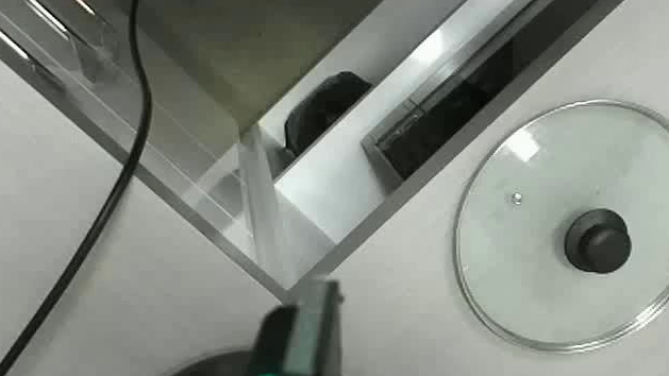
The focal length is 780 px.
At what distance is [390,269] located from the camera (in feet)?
2.323

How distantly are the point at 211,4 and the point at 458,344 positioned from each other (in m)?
1.061

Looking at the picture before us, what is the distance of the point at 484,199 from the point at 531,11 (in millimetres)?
465

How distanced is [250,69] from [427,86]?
60.3 centimetres

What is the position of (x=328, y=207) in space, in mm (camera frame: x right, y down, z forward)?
(-8, 30, 1182)

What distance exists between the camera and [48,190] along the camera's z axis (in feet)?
2.149

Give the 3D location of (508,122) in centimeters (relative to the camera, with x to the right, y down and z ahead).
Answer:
(15.5, -5.8, 68.2)

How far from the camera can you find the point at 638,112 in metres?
0.680

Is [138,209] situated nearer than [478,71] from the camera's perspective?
Yes

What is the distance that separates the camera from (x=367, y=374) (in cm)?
73.8

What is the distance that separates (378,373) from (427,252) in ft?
0.427

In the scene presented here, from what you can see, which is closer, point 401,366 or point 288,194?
point 401,366

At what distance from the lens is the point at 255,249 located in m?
0.804

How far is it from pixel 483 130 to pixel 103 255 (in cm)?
34.4

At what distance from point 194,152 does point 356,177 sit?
0.857 feet

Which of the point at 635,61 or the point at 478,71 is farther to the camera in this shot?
the point at 478,71

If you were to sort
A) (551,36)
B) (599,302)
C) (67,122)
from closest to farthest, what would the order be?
(67,122), (599,302), (551,36)

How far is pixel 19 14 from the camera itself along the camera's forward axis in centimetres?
86.5

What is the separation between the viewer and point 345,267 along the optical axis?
0.705 metres

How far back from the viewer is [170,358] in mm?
714

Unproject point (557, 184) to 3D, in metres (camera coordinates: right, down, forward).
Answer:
(0.204, -0.004, 0.696)

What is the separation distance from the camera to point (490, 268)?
0.714 m

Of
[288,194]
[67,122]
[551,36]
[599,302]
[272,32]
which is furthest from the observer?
[272,32]
